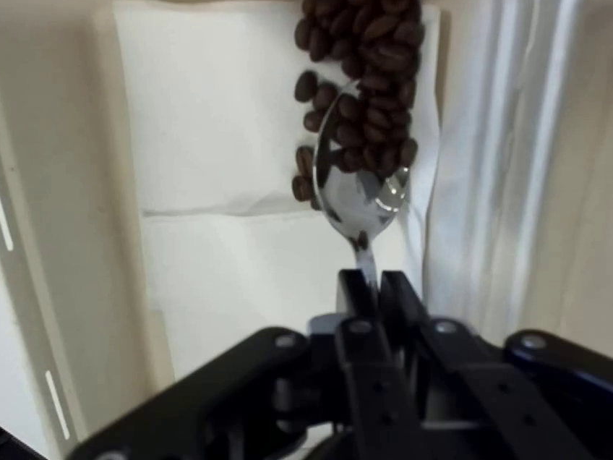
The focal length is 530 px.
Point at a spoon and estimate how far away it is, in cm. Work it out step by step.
Location: (362, 199)
Endpoints: (323, 213), (403, 167)
Apparent span = sqrt((403 - 323)**2 + (213 - 167)**2) = 92 px
Actual span ~ 3.3 cm
Distance = focal length * actual span / apparent span = 530 * 3.3 / 92 = 19.0 cm
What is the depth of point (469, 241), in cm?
18.0
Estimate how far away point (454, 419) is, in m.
0.106
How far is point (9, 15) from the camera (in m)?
0.164
